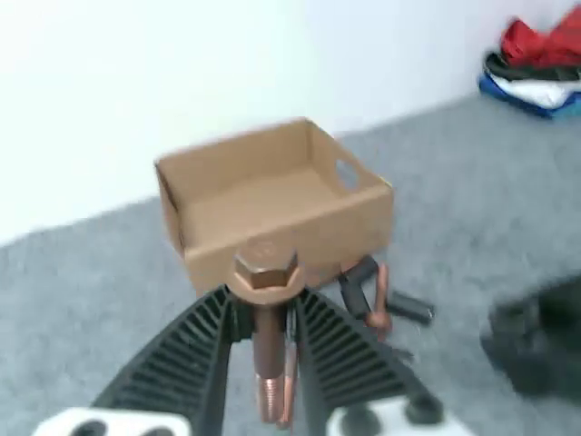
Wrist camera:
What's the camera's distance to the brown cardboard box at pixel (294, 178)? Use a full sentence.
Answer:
Relative to the camera, the brown cardboard box at pixel (294, 178) sits at a depth of 52 centimetres.
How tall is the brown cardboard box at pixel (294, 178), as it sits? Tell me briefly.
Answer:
The brown cardboard box at pixel (294, 178) stands 7 centimetres high.
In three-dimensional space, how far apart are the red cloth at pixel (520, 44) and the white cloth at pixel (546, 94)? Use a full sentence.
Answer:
The vector from the red cloth at pixel (520, 44) to the white cloth at pixel (546, 94) has a length of 12 centimetres.
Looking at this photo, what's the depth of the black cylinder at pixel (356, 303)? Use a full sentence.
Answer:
From the viewpoint of this photo, the black cylinder at pixel (356, 303) is 33 centimetres away.
